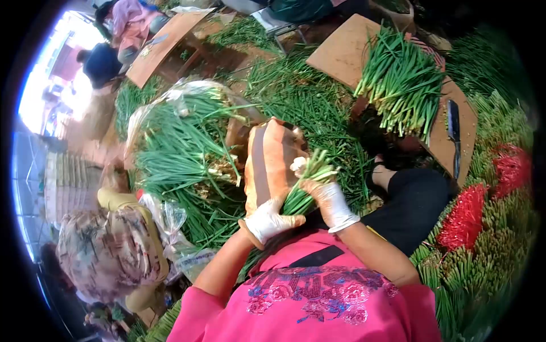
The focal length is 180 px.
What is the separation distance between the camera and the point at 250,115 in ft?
1.75

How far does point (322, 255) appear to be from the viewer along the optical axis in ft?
0.95

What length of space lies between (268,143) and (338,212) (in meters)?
0.22

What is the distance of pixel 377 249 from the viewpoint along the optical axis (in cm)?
25.5

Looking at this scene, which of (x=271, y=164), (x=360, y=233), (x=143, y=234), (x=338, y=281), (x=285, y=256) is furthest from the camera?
(x=143, y=234)

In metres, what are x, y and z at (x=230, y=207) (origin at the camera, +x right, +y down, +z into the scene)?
(-0.168, 0.123, 0.580)

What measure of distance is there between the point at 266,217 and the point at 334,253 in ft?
0.48

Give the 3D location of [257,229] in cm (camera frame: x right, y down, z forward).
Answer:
(-4.0, 10.5, 30.4)

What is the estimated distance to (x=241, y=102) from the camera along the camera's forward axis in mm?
516

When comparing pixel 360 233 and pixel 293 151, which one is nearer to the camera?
pixel 360 233

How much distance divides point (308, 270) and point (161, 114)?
0.71 meters

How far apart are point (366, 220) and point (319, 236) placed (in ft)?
0.51

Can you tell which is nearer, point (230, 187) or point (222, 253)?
point (222, 253)

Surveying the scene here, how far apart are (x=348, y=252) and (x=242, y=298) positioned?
0.22 m

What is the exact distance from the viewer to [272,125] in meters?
0.43

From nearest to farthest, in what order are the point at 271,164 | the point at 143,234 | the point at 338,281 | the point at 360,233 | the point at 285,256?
the point at 338,281 < the point at 360,233 < the point at 285,256 < the point at 271,164 < the point at 143,234

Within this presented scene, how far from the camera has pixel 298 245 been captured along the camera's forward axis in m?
0.33

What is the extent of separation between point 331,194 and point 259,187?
17.6 centimetres

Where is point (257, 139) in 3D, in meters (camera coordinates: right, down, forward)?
(-0.052, -0.078, 0.416)

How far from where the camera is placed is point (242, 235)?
30.1cm

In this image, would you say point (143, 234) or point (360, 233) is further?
point (143, 234)

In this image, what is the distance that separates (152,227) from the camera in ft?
2.06

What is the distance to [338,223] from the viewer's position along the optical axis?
0.29 metres
